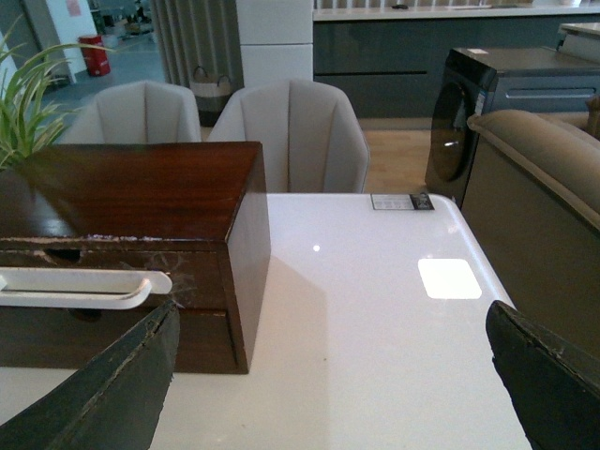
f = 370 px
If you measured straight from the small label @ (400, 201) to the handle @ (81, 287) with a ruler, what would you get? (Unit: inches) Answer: That's roughly 26.3 in.
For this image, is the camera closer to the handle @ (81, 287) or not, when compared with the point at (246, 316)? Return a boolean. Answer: True
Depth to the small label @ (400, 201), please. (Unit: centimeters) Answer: It's about 85.1 cm away.
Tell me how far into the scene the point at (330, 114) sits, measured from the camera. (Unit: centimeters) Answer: 113.7 cm, roughly.
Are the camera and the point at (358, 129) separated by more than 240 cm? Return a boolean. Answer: False
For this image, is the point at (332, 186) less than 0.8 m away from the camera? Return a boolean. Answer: False
